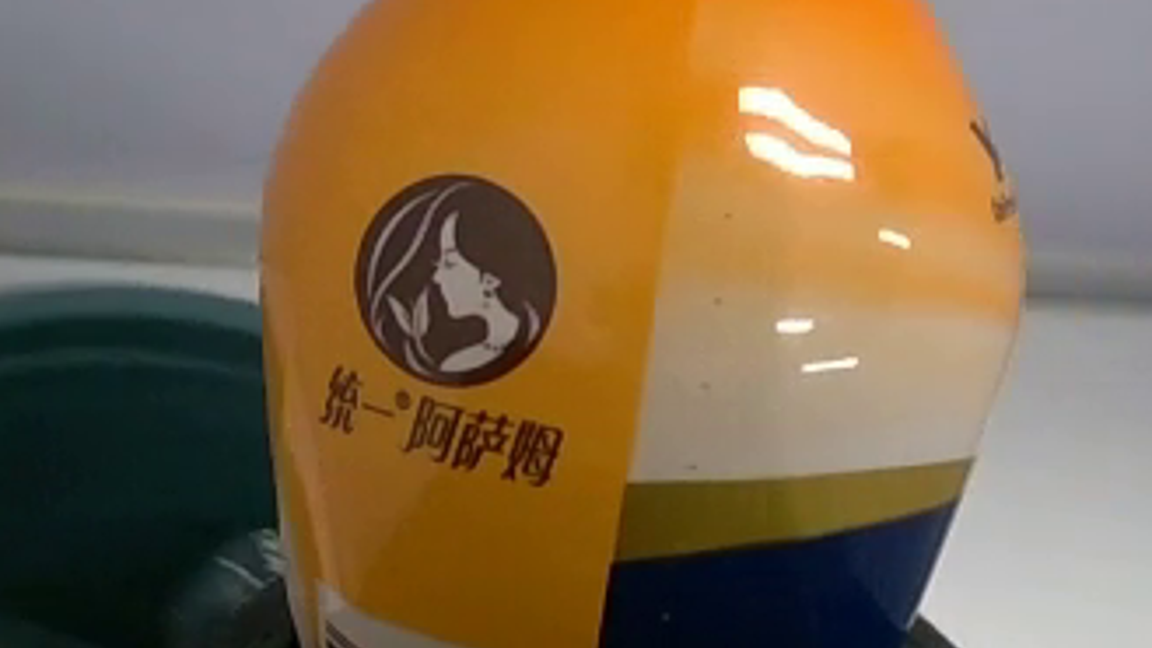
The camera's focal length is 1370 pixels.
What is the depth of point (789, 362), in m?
0.082
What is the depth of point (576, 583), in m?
0.085
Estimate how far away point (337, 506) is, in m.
0.091
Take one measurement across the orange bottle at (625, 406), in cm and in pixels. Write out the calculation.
True size ≈ 5.1 cm
Endpoints: (269, 421), (997, 391)
Apparent size = √((997 - 269)² + (421 - 391)²) = 729 px
